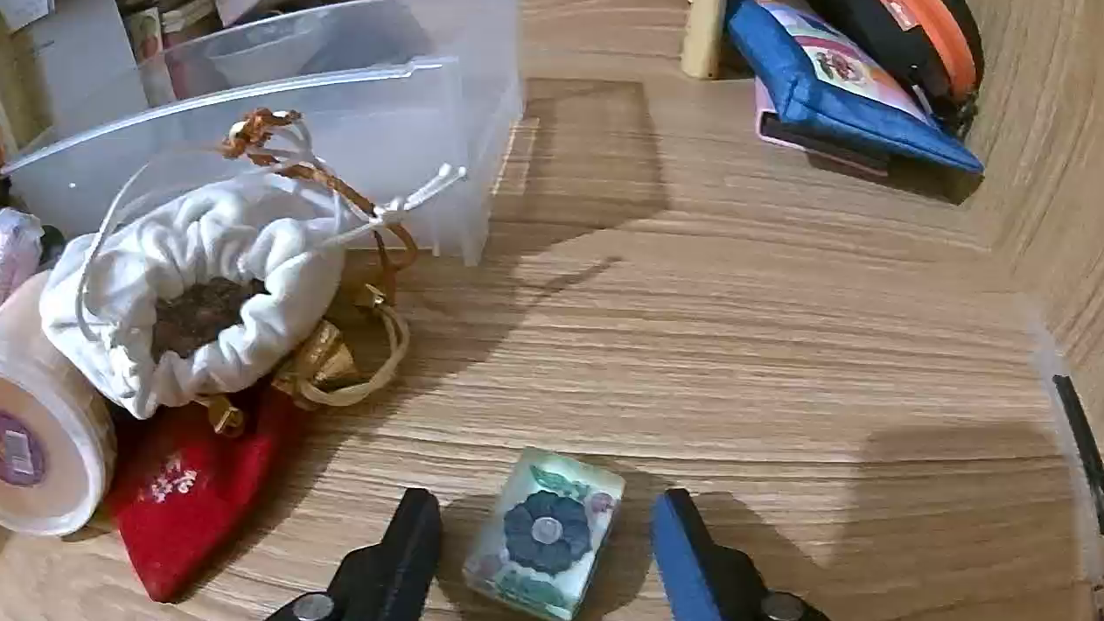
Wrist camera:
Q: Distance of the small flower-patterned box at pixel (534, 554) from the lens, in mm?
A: 114mm
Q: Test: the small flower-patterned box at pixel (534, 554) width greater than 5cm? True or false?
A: false
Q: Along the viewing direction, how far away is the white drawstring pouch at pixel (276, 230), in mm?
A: 118mm
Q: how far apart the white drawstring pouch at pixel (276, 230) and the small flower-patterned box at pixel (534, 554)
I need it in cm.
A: 9.8cm
